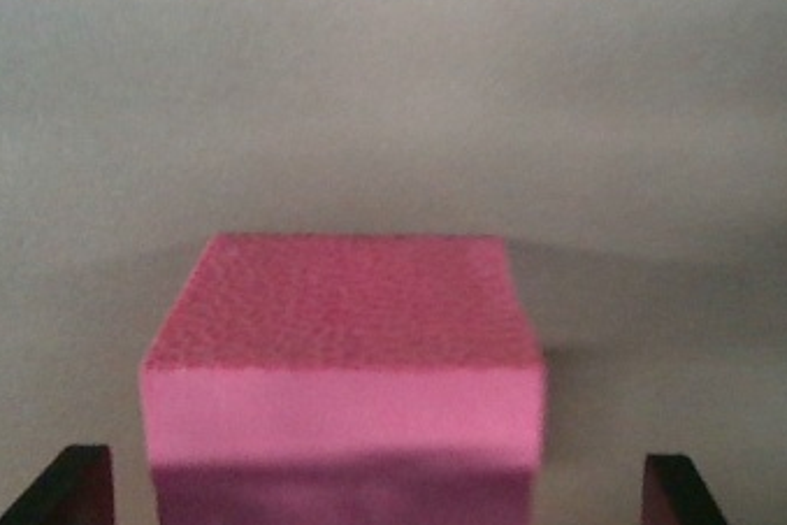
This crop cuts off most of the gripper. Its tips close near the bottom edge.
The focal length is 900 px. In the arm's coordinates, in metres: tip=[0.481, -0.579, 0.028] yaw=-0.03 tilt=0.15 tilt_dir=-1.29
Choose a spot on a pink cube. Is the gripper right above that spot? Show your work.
Pink cube: pixel (349, 465)
Where the gripper would land: (380, 501)
Gap right in the image ≈ -0.004 m
Gap up in the image ≈ 0.025 m
Image right, in the arm's axes = (cos(yaw), sin(yaw)) = (cos(-0.03), sin(-0.03)) = (1.000, -0.030)
Image up, in the arm's axes = (-sin(yaw), cos(yaw)) = (0.030, 1.000)
Move = gap right × image right + gap up × image up = -0.004 × (1.000, -0.030) + 0.025 × (0.030, 1.000) = (-0.003, 0.025) m
New position = tip + move = (0.481, -0.579) + (-0.003, 0.025) = (0.478, -0.554) m
Distance to move = √((-0.003)² + 0.025²) = 0.025 m
Lined up (within 0.02 m)? 0.025 ≥ 0.02, so no
